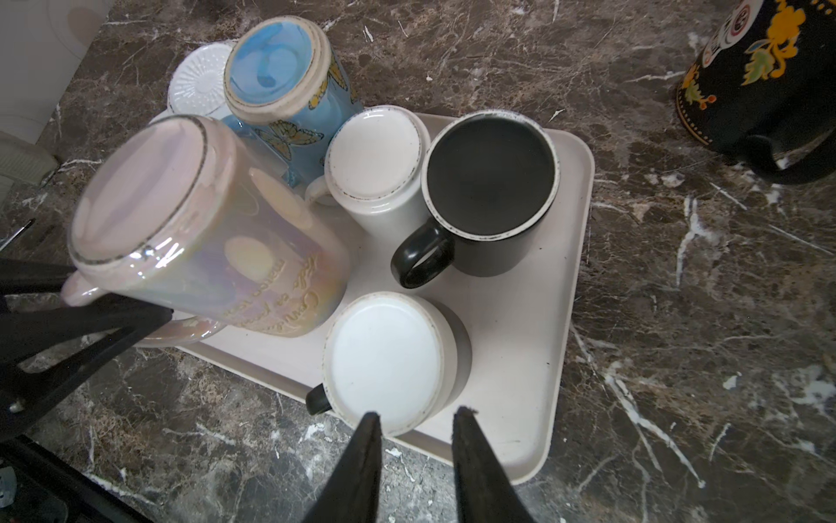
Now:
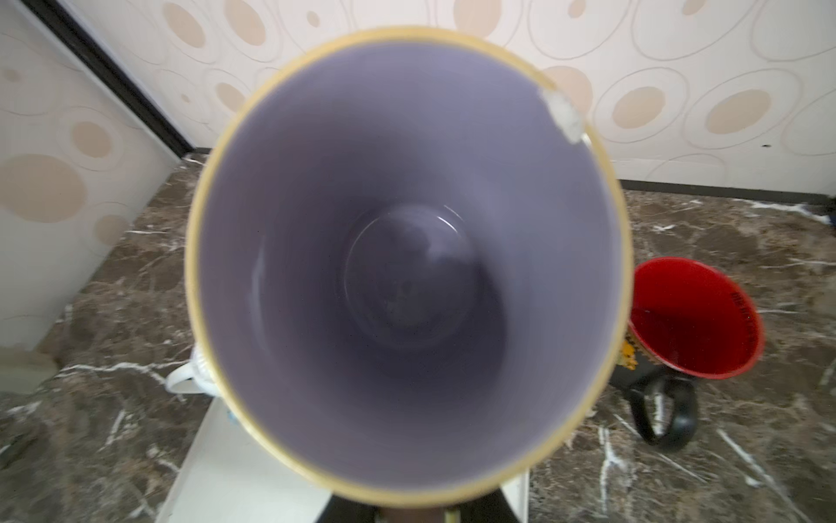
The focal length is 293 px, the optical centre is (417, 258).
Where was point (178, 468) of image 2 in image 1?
hidden
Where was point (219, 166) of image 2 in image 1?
moved
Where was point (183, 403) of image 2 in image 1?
hidden
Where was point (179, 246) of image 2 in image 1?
[161, 34]
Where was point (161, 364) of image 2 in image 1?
hidden
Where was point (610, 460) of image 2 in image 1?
[695, 233]
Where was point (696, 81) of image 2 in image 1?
out of view
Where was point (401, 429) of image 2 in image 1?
moved
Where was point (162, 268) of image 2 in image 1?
[146, 59]
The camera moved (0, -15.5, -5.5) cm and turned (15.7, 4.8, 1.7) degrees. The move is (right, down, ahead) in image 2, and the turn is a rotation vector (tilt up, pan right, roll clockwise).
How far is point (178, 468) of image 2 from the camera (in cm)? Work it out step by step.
Match in image 1: hidden, so can't triangulate
Depth by eye: about 35.0 cm
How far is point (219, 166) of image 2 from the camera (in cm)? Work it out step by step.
Match in image 1: it moved, so can't triangulate
Depth by eye: about 5.7 cm
